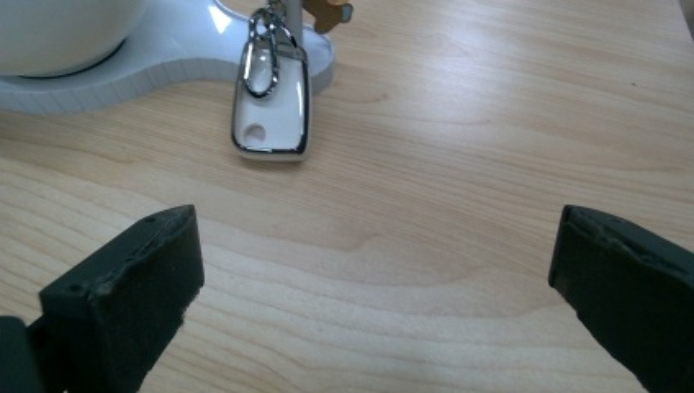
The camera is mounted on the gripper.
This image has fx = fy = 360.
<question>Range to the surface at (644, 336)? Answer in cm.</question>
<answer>6.6 cm.</answer>
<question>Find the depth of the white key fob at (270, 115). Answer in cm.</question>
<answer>18.6 cm.</answer>
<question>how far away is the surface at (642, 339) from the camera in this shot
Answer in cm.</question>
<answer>6.6 cm.</answer>
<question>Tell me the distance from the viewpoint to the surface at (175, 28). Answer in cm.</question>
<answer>22.8 cm.</answer>
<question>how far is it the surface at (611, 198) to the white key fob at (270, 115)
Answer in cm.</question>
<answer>19.0 cm.</answer>
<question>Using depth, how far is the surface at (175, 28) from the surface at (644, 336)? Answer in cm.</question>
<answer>26.7 cm.</answer>
